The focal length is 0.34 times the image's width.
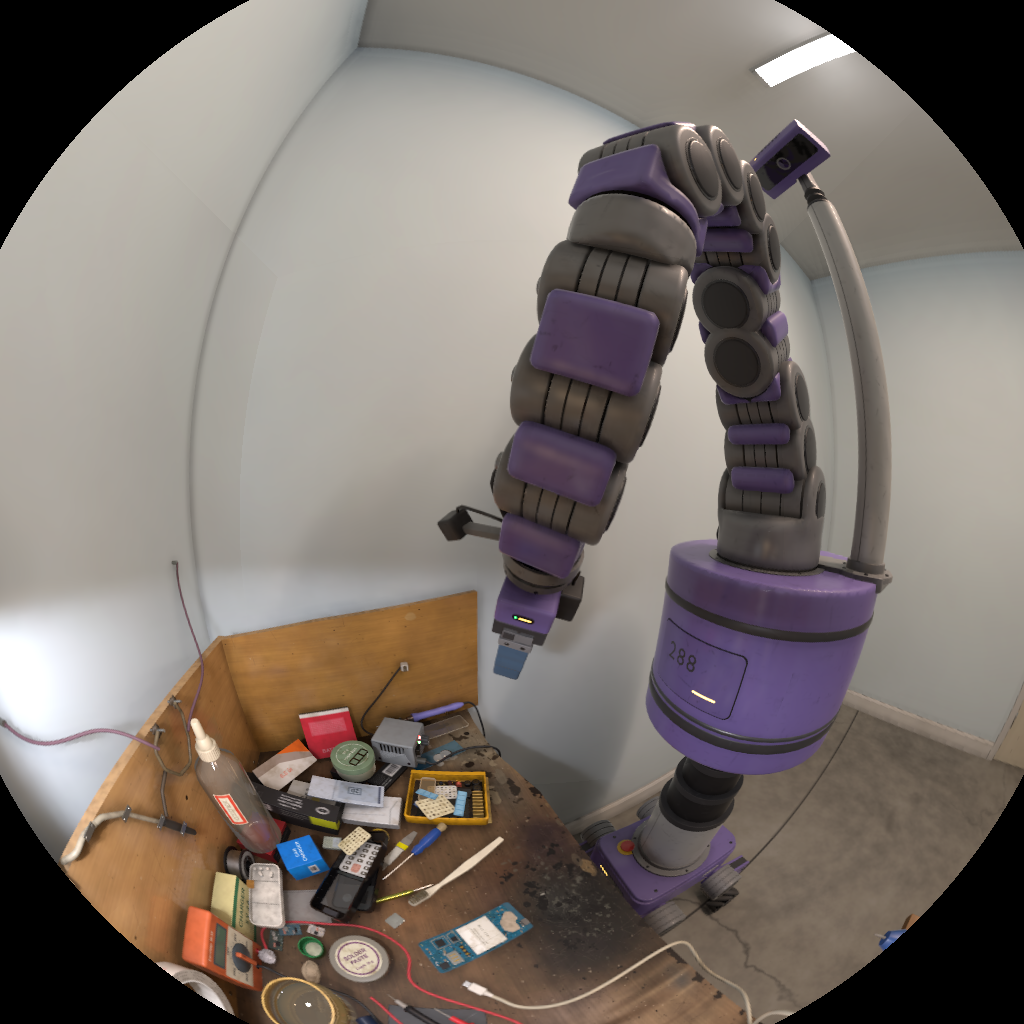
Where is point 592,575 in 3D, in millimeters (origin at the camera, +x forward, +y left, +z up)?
(705, -169, -133)

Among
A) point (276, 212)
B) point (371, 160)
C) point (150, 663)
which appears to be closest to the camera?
point (150, 663)

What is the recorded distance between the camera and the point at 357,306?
46.8 centimetres

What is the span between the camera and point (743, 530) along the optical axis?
0.363m

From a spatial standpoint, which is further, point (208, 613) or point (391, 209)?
point (391, 209)

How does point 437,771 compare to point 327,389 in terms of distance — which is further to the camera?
point 327,389

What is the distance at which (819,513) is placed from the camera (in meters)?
0.311

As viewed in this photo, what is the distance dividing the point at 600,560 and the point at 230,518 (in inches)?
27.62

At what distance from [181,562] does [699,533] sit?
1123 millimetres

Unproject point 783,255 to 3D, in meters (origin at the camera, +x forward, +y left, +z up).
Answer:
(1.087, -1.467, 1.386)

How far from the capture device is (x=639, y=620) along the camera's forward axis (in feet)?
2.566

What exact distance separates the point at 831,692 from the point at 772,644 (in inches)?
5.19

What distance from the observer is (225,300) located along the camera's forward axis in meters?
0.367

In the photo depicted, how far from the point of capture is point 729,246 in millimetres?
227

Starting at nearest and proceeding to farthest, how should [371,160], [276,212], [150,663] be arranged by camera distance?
[150,663], [276,212], [371,160]

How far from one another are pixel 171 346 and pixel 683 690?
2.757ft

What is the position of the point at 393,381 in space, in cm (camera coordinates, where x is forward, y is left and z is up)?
(51.1, 19.1, 21.1)

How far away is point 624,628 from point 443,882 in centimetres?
65.7

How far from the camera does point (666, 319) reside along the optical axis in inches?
6.22

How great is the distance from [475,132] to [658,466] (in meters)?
0.964

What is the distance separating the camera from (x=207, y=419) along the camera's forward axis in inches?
15.39

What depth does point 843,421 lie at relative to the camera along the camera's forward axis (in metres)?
1.298

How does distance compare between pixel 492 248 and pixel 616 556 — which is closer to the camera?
pixel 492 248
